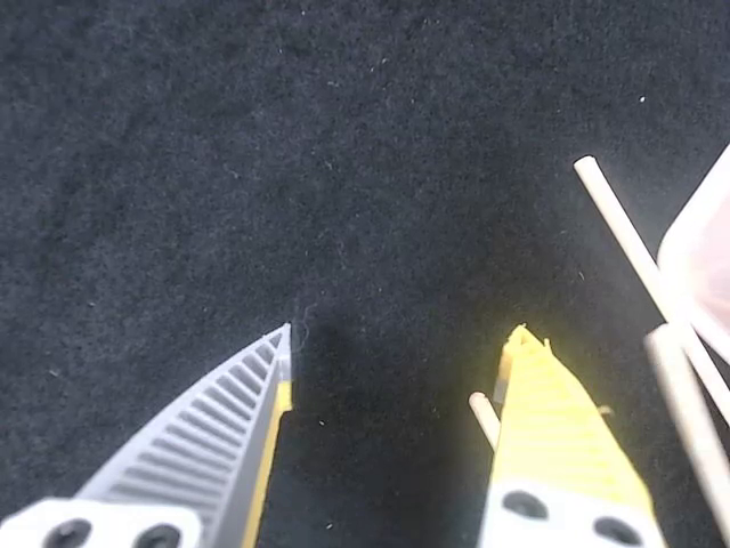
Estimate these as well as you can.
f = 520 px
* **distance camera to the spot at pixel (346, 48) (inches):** 6
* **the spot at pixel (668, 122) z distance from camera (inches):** 7
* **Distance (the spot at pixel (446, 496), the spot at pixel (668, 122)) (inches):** 6
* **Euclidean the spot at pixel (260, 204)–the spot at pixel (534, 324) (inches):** 4
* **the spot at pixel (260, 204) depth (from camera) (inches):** 6
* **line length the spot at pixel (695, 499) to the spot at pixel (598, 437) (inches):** 5
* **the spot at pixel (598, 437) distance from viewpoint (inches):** 4
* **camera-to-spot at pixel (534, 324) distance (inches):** 6
